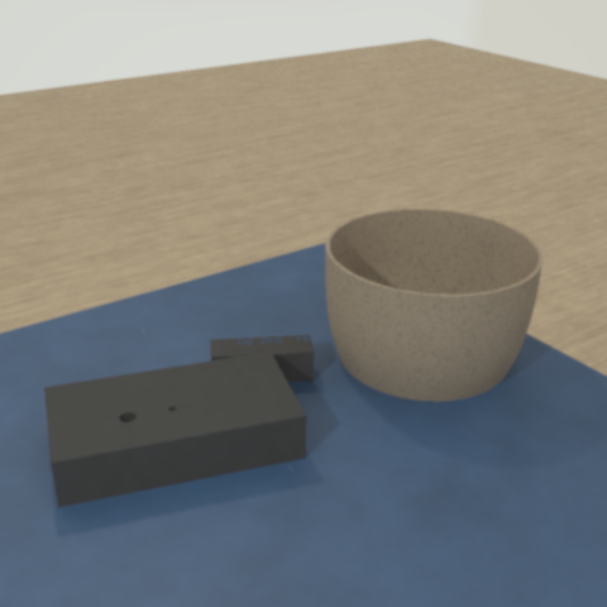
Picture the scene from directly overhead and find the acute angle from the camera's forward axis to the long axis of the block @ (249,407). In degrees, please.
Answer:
72°
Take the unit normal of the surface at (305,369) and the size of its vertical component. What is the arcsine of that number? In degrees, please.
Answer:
0°
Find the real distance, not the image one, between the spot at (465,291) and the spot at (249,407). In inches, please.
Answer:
10 inches
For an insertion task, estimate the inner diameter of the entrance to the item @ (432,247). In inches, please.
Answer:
6 inches
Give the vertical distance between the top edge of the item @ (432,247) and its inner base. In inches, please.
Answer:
3 inches
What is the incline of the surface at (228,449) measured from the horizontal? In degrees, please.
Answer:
90°
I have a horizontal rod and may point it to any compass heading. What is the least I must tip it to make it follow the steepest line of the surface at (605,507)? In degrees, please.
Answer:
0°
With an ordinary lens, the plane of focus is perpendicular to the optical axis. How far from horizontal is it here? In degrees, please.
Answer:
62°
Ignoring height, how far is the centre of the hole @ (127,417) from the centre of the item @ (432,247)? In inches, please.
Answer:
9 inches
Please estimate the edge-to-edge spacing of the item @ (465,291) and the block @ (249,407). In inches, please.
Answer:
2 inches
